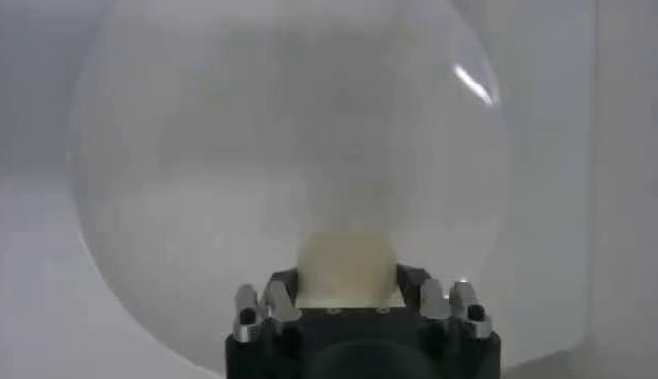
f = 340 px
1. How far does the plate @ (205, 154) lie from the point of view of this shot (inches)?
It's 9.2 inches away.
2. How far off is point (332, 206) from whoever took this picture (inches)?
The depth is 10.3 inches.
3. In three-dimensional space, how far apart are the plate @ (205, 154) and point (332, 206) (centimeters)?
roughly 9.8 centimeters
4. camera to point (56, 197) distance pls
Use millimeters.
It's roughly 213 millimeters from the lens.
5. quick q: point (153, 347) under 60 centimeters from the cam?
yep
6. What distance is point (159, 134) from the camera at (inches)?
Roughly 8.8 inches.
